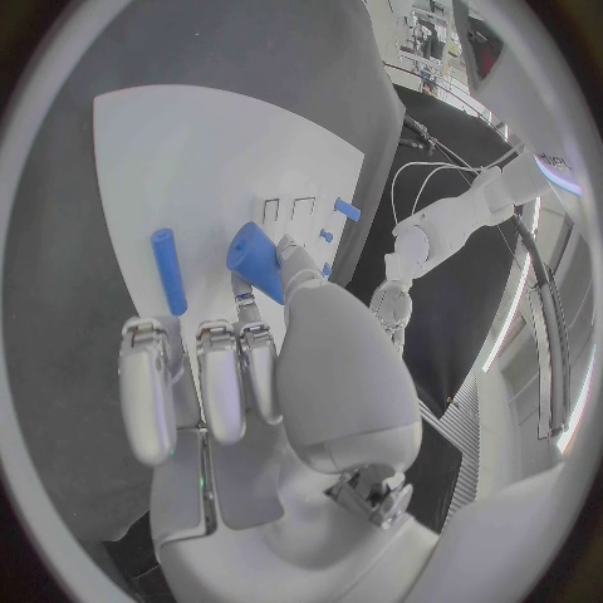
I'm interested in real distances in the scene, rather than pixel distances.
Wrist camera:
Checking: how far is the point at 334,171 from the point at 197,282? 22.8 centimeters
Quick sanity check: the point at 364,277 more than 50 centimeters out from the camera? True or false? True
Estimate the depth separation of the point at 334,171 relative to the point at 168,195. 14.8 centimeters
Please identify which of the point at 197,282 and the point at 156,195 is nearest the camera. The point at 156,195
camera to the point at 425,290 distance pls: 74.7 centimeters
